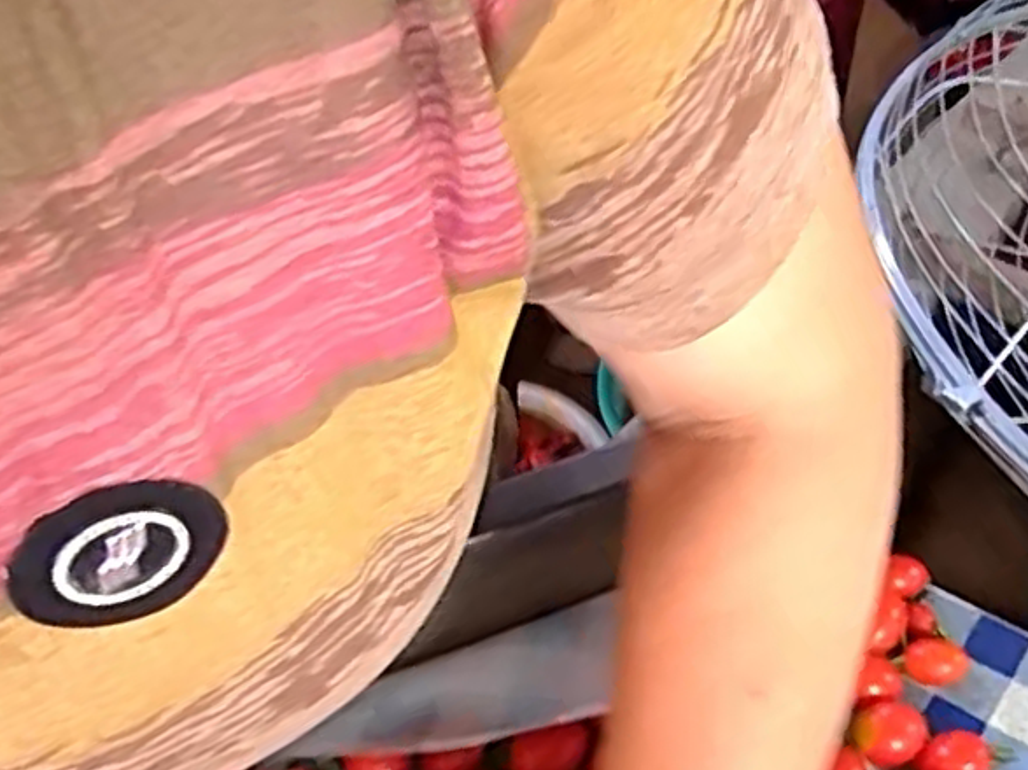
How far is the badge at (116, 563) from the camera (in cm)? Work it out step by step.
Endpoints: (4, 583), (229, 526)
Actual size ≈ 4.3 cm
Size in pixels = sqrt((229 - 4)^2 + (583 - 526)^2) = 232 px
Focal length ≈ 1000 px
Depth = focal length * actual size / size in pixels = 1000 * 4.3 / 232 = 18.5 cm
